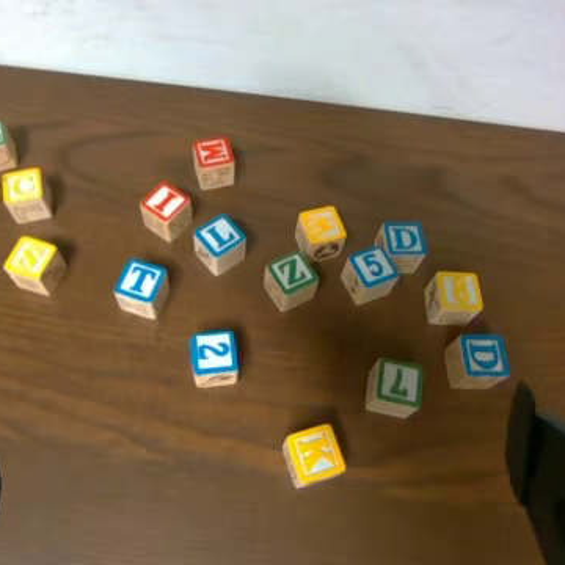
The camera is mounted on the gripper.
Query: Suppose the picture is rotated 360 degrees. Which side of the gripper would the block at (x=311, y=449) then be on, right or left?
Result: right
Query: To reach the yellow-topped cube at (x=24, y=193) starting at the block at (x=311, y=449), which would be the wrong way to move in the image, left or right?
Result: right
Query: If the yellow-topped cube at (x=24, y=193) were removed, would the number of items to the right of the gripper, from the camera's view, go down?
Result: no
